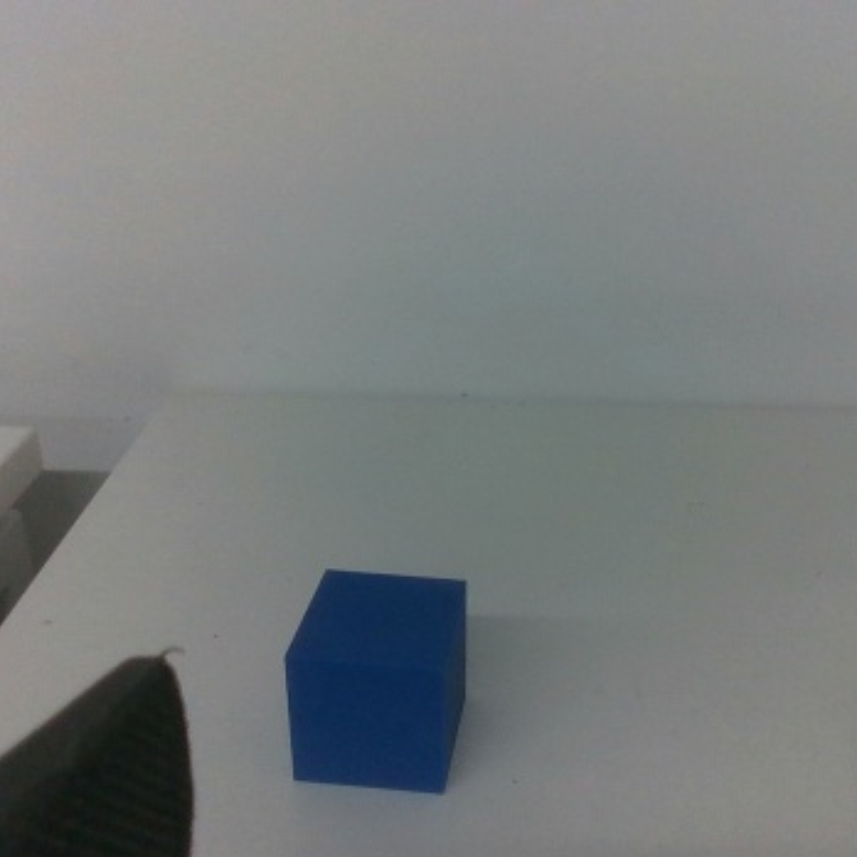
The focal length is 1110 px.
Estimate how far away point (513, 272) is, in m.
0.614
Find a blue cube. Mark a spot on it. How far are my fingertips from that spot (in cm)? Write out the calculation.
Where the fingertips would meet: pixel (537, 716), depth ≈ 11.9 cm
Blue cube: pixel (378, 673), depth ≈ 34.1 cm
Ahead = object depth - fingertip depth = 34.1 - 11.9 = 22.2 cm
Right of the fingertips ≈ -4.2 cm
Down from the fingertips ≈ 4.0 cm
Distance = √(ahead² + right² + down²) = √(22.2² + (-4.2)² + 4.0²) = 22.9 cm
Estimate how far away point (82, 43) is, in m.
0.569
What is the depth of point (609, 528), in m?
0.519
